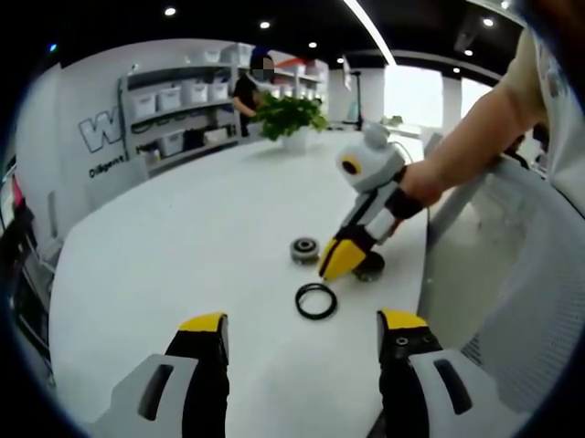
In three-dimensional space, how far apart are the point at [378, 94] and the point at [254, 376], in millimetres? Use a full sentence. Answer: The real-world distance between the point at [378, 94] and the point at [254, 376] is approximately 5798 mm.
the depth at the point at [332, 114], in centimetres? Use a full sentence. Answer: The point at [332, 114] is at a depth of 469.4 cm.
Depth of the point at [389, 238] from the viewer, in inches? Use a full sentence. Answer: Measured from the camera, the point at [389, 238] is 11.6 in away.
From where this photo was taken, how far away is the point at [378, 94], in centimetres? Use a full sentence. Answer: The camera sees the point at [378, 94] at a depth of 406.6 cm.
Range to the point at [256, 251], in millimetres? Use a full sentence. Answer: Seen from the camera, the point at [256, 251] lies at a depth of 289 mm.
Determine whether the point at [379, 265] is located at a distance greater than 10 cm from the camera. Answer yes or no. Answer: Yes
